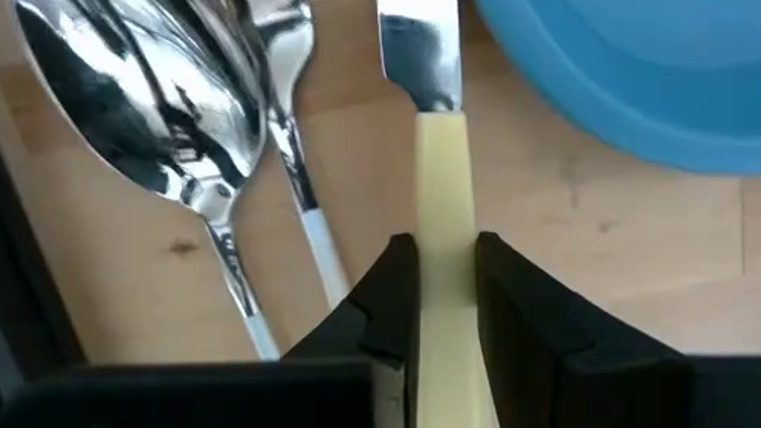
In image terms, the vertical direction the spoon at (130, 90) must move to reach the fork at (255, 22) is up.
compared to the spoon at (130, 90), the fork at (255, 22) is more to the right in this shot.
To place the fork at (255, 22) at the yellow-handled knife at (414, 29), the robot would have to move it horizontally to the right in the image.
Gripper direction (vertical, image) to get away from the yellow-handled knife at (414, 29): down.
